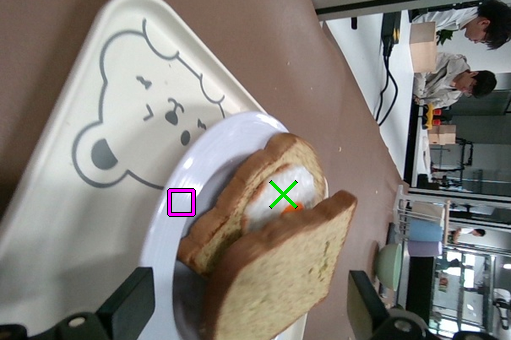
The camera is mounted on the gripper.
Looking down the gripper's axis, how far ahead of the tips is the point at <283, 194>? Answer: Roughly 9.9 cm
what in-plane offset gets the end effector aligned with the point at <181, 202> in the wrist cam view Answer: 4.1 cm left; 3.8 cm up
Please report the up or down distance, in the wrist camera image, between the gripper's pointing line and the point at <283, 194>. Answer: 3.0 cm up
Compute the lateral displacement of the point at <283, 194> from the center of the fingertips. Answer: 1.8 cm right
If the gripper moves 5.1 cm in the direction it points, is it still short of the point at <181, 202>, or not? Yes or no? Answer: No
